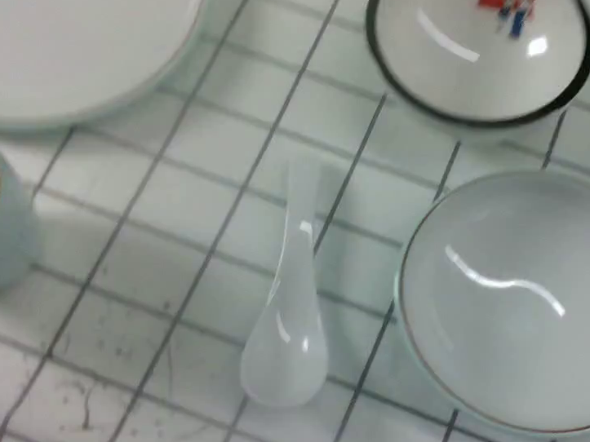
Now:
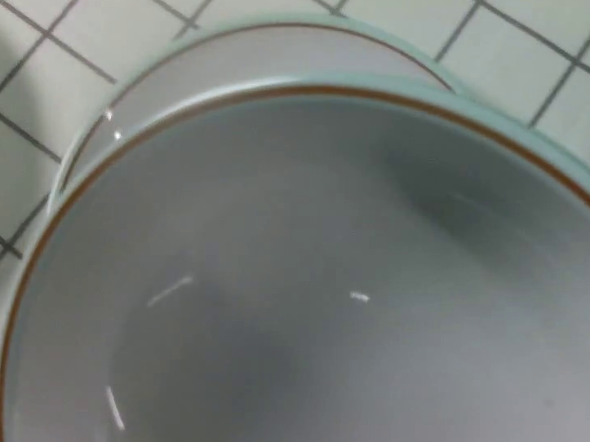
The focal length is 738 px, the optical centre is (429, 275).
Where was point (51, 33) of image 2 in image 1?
out of view
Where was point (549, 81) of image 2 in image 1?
out of view
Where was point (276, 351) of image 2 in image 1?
out of view
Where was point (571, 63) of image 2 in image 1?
out of view
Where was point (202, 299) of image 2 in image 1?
out of view
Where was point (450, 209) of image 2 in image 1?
out of view
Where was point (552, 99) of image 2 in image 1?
out of view
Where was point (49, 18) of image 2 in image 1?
out of view
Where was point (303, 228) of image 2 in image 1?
out of view
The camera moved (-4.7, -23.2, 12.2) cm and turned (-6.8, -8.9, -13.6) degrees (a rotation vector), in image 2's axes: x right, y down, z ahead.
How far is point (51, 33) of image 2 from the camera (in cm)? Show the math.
Match in image 1: out of view, so can't triangulate
Depth by eye ≈ 31.6 cm
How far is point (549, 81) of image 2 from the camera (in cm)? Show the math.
Match in image 1: out of view, so can't triangulate
Depth by eye ≈ 30.8 cm
